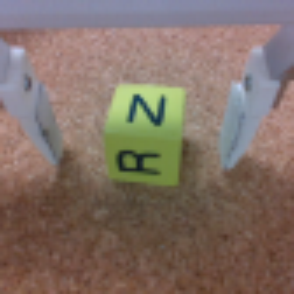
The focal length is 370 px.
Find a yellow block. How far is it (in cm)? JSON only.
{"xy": [145, 134], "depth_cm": 15.7}
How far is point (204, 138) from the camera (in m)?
0.20
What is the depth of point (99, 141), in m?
0.20
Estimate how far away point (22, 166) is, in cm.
18.9
